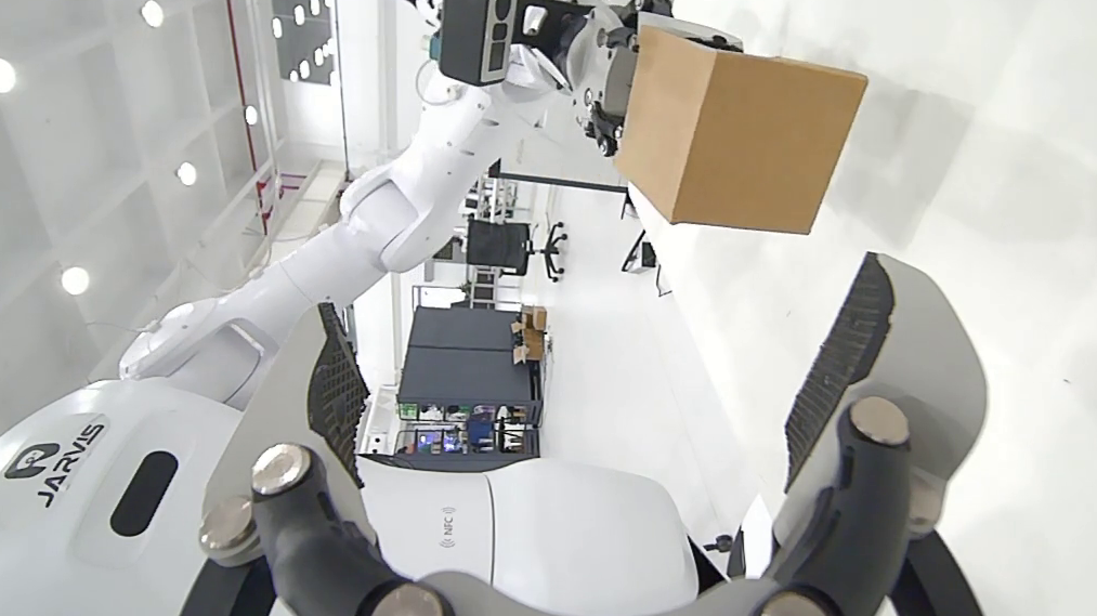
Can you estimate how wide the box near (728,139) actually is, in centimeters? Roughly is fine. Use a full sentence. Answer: To grasp the box near (728,139), the gripper must open about 8 cm.
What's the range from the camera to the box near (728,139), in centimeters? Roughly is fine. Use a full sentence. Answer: The box near (728,139) has a depth from the camera of 24 cm.
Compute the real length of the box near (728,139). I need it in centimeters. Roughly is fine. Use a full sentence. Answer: The length of the box near (728,139) is about 12 cm.
